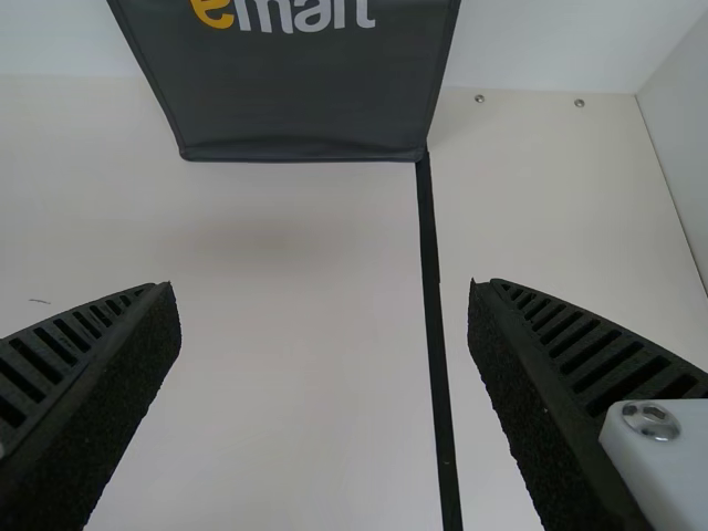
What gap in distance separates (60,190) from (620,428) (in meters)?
0.592

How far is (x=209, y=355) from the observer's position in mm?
427

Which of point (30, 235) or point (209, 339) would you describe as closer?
point (209, 339)

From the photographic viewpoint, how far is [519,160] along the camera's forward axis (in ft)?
1.794

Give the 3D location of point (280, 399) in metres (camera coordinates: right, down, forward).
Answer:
(-0.071, 0.128, 0.412)

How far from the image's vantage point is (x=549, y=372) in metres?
0.079

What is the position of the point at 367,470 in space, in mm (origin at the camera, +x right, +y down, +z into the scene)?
(12, 185, 389)

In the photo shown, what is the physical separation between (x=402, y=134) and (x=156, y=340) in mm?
444

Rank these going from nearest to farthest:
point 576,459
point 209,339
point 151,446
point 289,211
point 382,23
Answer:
point 576,459, point 382,23, point 151,446, point 209,339, point 289,211

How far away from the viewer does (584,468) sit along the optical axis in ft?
0.203

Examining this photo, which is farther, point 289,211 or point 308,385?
point 289,211

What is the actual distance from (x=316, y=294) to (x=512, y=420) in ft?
1.241

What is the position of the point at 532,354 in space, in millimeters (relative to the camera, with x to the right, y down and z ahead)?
(35, 17, 84)

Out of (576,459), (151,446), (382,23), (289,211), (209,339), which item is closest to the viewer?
(576,459)

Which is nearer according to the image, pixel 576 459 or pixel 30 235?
pixel 576 459

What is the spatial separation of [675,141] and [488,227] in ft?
0.873

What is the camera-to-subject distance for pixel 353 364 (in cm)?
42.9

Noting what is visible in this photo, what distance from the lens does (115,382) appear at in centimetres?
8.4

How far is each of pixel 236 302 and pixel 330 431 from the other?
0.528 feet

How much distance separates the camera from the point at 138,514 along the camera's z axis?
0.366 meters

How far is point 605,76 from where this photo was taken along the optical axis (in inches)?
22.90

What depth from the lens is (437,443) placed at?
40.2 cm
